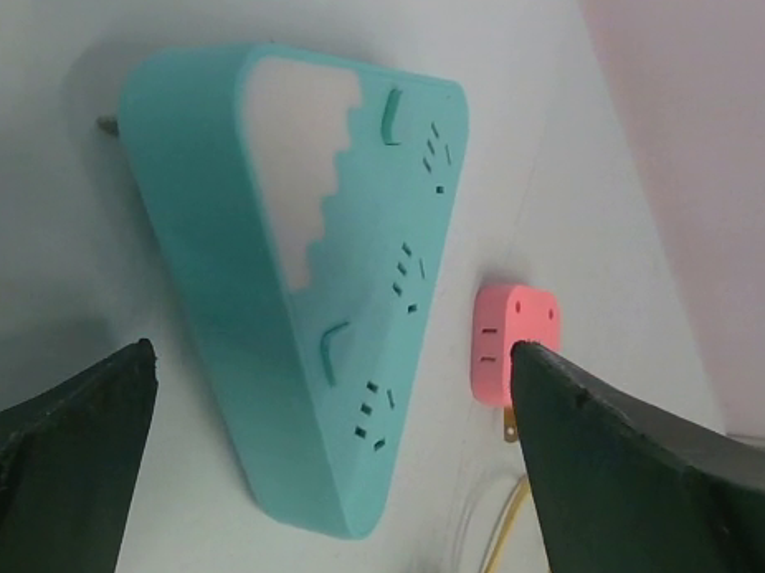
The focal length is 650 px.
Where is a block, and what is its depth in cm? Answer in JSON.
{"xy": [299, 294], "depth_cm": 14.0}
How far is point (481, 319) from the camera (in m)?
0.295
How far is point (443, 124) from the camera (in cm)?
20.6
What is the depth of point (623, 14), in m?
0.419
